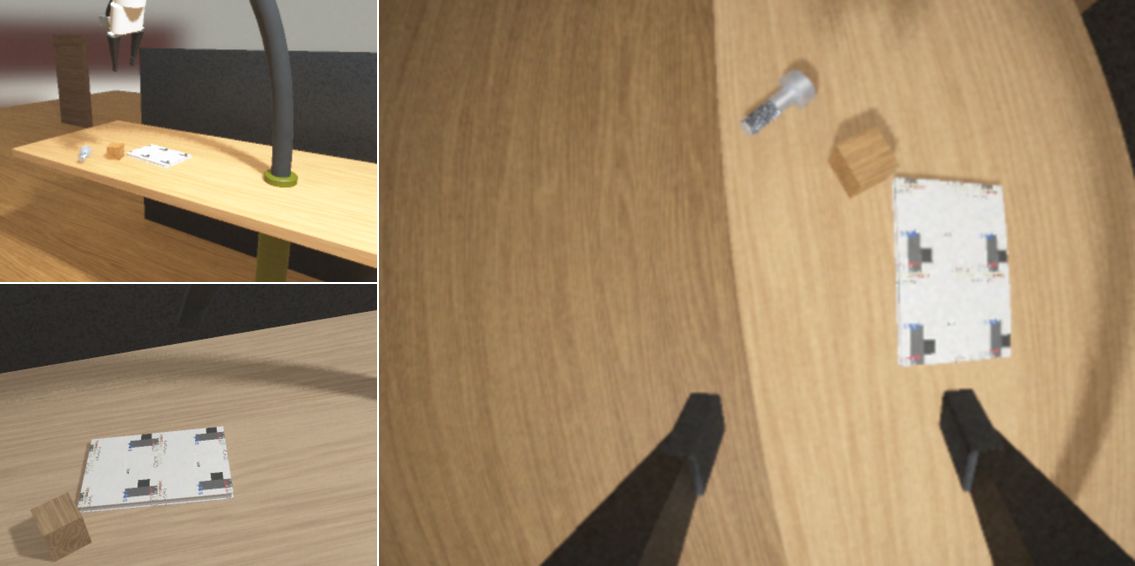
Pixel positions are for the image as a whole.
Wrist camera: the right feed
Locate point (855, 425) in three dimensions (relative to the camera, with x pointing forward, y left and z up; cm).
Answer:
(38.6, -8.8, -13.3)

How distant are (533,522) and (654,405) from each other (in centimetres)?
51.0

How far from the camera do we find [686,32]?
1.07m

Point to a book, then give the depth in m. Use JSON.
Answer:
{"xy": [949, 271], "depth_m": 0.389}

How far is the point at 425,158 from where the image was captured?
102.6 centimetres

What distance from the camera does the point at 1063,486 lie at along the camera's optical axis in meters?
0.38

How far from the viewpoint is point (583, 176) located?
1033 millimetres

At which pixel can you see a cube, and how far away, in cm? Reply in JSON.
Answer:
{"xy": [863, 163], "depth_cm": 36.0}

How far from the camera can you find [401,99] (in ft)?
3.40

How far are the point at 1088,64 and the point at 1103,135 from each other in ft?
0.37

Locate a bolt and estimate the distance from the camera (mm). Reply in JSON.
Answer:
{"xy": [779, 103], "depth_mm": 377}

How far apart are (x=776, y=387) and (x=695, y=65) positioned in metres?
0.96

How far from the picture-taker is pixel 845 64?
412 mm

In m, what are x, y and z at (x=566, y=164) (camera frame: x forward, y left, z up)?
(1.034, 0.496, 0.293)

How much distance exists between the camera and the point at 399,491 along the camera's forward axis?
95.3 cm

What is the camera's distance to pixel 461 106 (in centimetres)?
103.9
